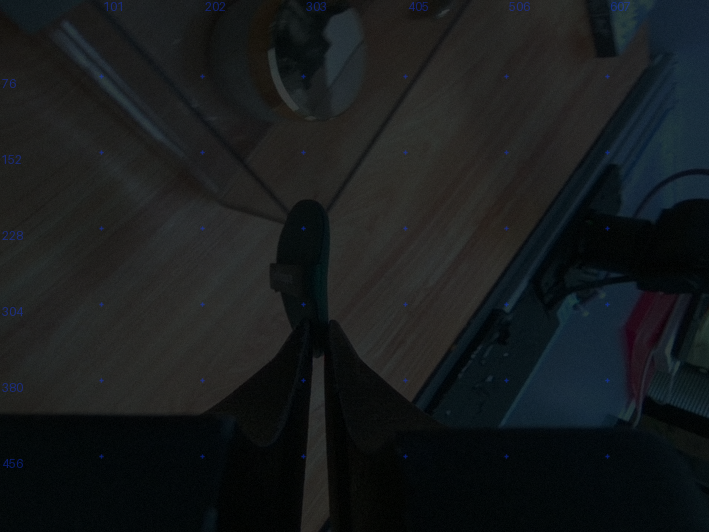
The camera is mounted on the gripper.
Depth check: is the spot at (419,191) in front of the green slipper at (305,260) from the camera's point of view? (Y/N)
N.
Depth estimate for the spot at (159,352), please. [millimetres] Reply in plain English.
The spot at (159,352) sits 236mm from the camera.
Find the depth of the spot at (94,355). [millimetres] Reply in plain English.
The camera is separated from the spot at (94,355) by 214mm.
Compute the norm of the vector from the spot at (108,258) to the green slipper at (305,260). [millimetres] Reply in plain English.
The green slipper at (305,260) lies at a distance from the spot at (108,258) of about 124mm.
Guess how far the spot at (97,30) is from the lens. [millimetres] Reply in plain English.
Along the camera's viewing axis, the spot at (97,30) is 187mm out.
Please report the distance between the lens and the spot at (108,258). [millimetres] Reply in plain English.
The range from the camera to the spot at (108,258) is 209mm.
